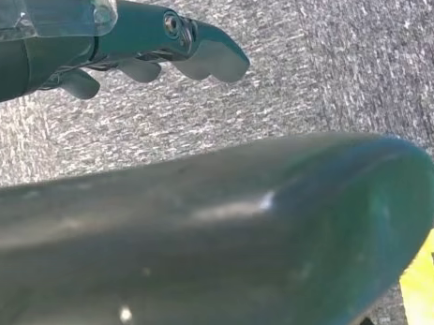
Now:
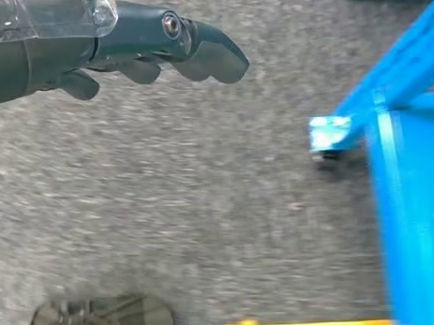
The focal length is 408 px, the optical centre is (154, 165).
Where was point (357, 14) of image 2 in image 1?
out of view
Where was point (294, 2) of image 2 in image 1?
out of view
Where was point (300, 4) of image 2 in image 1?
out of view
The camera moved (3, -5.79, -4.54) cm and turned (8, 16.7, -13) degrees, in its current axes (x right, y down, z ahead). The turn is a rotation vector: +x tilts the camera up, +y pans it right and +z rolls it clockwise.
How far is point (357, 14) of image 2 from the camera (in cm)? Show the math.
Same point in image 1: out of view, so can't triangulate
Depth ≈ 45.4 cm
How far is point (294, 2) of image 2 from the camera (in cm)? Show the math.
Same point in image 1: out of view, so can't triangulate
Depth ≈ 46.8 cm
